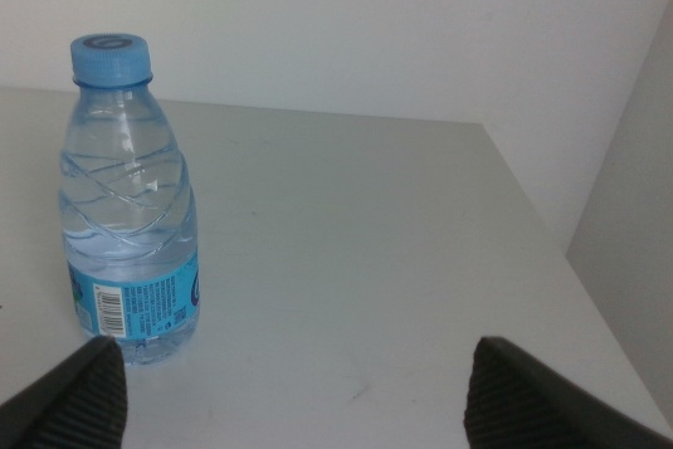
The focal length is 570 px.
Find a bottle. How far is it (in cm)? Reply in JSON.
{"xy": [126, 199], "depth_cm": 25.1}
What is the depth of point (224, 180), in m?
0.478
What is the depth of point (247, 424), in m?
0.270
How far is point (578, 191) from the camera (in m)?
0.656
